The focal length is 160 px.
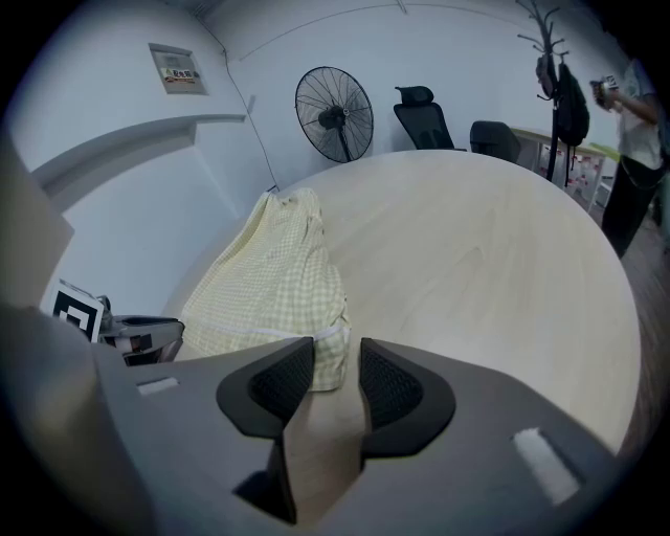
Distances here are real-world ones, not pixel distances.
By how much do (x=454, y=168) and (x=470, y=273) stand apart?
0.318 metres

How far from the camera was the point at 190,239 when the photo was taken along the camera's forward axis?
0.712 metres

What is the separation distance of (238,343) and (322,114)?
144.8cm

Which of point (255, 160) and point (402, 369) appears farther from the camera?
point (255, 160)

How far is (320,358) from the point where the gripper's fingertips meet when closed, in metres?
0.021

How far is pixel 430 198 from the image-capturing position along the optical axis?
212 mm

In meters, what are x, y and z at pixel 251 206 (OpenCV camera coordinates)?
(-0.722, -0.466, 1.210)

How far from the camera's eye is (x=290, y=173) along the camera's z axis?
147.6 centimetres

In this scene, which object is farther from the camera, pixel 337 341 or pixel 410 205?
pixel 410 205

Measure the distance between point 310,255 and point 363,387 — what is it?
134mm

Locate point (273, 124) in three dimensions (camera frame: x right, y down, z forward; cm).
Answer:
(-60.2, -131.5, 116.6)

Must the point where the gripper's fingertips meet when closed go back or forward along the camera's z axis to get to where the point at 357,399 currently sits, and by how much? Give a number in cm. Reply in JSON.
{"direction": "back", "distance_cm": 2.6}

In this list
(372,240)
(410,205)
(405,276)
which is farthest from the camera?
(410,205)

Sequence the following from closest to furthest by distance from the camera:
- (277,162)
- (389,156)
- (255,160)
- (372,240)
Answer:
1. (372,240)
2. (389,156)
3. (255,160)
4. (277,162)

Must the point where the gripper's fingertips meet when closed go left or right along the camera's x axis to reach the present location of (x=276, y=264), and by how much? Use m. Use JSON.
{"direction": "left", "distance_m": 0.074}

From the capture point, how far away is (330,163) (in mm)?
1466

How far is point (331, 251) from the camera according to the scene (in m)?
0.194

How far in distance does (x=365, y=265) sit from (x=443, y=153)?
20.39 inches

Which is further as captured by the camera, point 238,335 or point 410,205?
point 410,205

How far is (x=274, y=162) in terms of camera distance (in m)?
1.370

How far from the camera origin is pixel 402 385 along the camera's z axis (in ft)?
0.196

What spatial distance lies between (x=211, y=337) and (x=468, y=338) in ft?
0.820

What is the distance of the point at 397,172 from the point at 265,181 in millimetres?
1399

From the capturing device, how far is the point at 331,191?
38.9 centimetres

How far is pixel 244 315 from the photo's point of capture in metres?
0.157

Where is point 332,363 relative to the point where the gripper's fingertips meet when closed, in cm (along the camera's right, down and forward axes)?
(0.4, 2.4, 0.0)

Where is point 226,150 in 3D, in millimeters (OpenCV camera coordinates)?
(-869, -879, 941)
